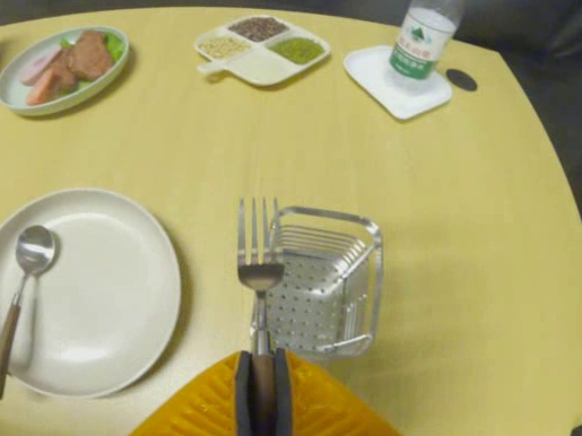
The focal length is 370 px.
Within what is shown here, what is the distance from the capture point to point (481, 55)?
0.551 meters

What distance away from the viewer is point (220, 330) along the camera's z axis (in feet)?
1.041

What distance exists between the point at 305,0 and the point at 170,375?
2.298 feet

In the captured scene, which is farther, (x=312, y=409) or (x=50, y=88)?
(x=50, y=88)

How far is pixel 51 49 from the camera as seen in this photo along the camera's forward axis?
45.2cm

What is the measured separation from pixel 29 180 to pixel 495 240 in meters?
0.556

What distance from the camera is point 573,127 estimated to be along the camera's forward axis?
25.66 inches

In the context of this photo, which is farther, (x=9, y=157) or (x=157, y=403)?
(x=9, y=157)

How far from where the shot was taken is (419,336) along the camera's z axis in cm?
33.0

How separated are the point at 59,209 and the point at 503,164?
539 millimetres

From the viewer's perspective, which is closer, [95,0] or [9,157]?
[9,157]

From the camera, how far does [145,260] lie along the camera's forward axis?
324 millimetres

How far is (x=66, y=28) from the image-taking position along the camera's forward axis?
0.524 meters

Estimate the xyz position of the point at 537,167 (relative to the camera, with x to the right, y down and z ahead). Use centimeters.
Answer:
(35.5, -8.2, 44.4)

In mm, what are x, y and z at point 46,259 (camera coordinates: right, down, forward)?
(-238, 47, 305)

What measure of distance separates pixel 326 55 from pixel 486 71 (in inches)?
11.45

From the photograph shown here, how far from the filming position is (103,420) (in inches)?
10.36

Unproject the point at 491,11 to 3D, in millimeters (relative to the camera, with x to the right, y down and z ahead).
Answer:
(368, -422, 494)

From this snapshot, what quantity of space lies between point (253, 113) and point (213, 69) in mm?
101

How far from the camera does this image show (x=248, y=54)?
475mm

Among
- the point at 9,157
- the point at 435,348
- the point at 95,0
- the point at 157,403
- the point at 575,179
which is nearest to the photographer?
the point at 157,403

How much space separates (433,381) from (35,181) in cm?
50.3

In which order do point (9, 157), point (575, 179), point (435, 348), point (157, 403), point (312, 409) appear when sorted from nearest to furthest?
point (312, 409), point (157, 403), point (435, 348), point (9, 157), point (575, 179)
